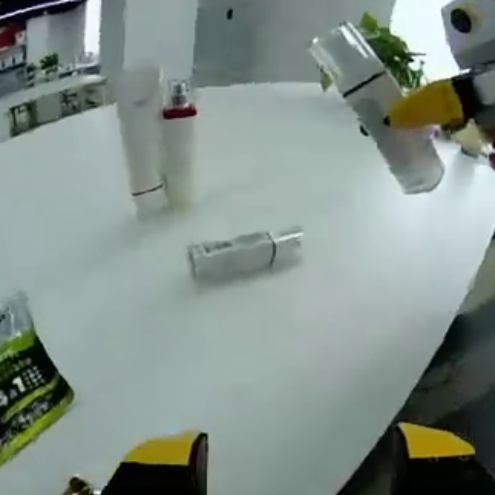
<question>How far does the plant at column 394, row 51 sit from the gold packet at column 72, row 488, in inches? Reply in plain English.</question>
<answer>Straight-line distance, the gold packet at column 72, row 488 to the plant at column 394, row 51: 50.1 in.</answer>
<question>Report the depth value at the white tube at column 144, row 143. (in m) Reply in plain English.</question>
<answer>In this image, the depth of the white tube at column 144, row 143 is roughly 0.298 m.</answer>
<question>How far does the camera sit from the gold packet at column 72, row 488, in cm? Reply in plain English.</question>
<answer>The distance between the lens and the gold packet at column 72, row 488 is 13.9 cm.</answer>
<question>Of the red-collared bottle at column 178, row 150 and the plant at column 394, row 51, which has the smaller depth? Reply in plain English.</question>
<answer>Checking the red-collared bottle at column 178, row 150 against the plant at column 394, row 51, the one with less depth is the red-collared bottle.</answer>
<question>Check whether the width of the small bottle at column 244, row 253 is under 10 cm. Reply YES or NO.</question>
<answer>YES</answer>
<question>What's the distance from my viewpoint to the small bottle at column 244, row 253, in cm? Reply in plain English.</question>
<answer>In camera coordinates, the small bottle at column 244, row 253 has a depth of 30.1 cm.</answer>
